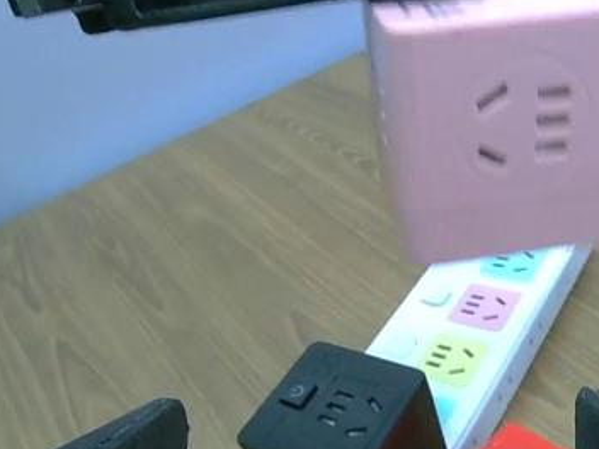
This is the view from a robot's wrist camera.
### With y measured upward from the image's bottom edge, is the y of the black cube adapter at pixel (347, 448) less than the y of the pink cube at pixel (509, 107)? Return JSON.
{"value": "yes"}

### Using a heat-style depth colormap where near is light and far is dark, would the pink cube at pixel (509, 107) or the black cube adapter at pixel (347, 448) be the darker patch? Answer the pink cube at pixel (509, 107) or the black cube adapter at pixel (347, 448). Return JSON.
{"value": "the black cube adapter"}

### If the arm must approach the pink cube at pixel (509, 107) from the side without crossing over the black cube adapter at pixel (347, 448) in the image, should it come from the right or left? Return JSON.
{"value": "right"}

### With two side-by-side cameras at this spot, which would have the smaller pixel offset between views: the black cube adapter at pixel (347, 448) or the pink cube at pixel (509, 107)? Return JSON.
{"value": "the black cube adapter"}

### Sliding the pink cube at pixel (509, 107) straight sideways out of the frame, which way is the shorter trip, right or left? Return JSON.
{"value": "right"}

### If someone pokes the right side of the black cube adapter at pixel (347, 448) from the camera's perspective, does it slide farther or closer with respect to the strip at pixel (509, 306)? Return JSON.
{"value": "farther"}

